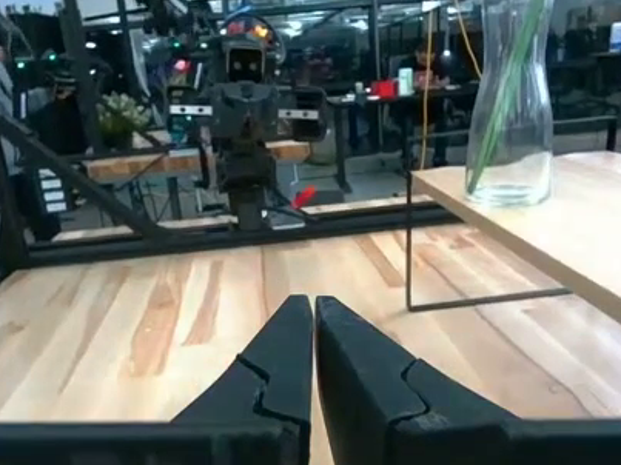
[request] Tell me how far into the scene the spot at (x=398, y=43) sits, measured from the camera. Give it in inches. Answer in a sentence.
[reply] The estimated depth of the spot at (x=398, y=43) from the camera is 177.2in.
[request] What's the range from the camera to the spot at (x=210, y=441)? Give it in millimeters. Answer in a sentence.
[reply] The depth of the spot at (x=210, y=441) is 34mm.
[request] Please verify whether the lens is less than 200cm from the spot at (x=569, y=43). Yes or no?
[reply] no
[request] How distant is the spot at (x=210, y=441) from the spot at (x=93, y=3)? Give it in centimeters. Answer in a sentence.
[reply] distance from the spot at (x=93, y=3) to the spot at (x=210, y=441) is roughly 401.3cm
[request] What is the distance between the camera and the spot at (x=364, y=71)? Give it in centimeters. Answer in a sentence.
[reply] The range from the camera to the spot at (x=364, y=71) is 452.5cm.
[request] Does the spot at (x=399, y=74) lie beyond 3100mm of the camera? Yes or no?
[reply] yes
